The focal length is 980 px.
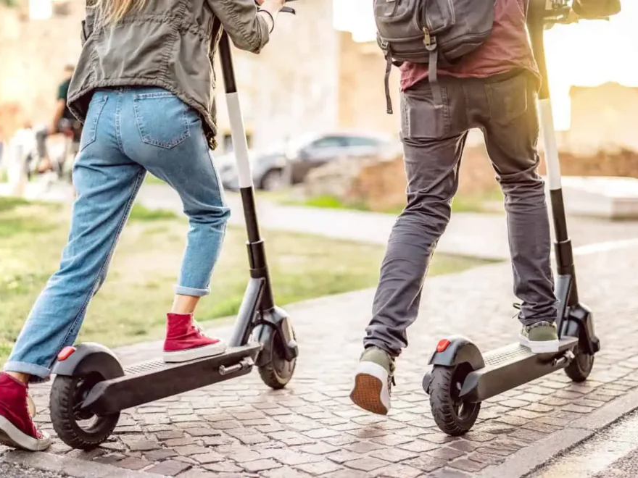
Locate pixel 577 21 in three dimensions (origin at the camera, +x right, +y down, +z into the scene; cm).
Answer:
(112, -94, 425)

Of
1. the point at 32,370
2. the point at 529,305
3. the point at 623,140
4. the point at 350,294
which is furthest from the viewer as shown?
the point at 623,140

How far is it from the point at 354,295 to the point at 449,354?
383 centimetres

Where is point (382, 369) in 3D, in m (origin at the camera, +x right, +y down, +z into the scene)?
(0.21, 0.43, 3.23)

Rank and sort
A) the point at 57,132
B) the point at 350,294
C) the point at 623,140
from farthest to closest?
the point at 623,140
the point at 57,132
the point at 350,294

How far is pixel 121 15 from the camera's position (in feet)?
10.4

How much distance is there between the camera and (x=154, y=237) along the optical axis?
10604 mm

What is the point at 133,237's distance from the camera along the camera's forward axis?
34.8ft

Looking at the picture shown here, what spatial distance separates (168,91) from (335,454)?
1.32m

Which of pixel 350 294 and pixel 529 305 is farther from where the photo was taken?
pixel 350 294

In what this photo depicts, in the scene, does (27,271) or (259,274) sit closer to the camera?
(259,274)

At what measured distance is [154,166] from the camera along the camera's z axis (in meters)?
3.26

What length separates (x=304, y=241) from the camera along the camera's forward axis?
10905mm

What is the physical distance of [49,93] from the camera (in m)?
43.4

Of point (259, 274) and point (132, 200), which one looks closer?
point (132, 200)

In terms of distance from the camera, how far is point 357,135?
24982 mm

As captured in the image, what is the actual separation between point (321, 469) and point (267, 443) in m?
0.36

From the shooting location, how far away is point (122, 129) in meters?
3.20

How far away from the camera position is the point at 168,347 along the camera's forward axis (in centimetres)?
351

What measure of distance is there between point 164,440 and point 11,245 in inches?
252

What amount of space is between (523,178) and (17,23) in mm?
32270

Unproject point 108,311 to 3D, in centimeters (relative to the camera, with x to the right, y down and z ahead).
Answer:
(-136, 47, 632)

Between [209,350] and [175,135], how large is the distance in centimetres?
84
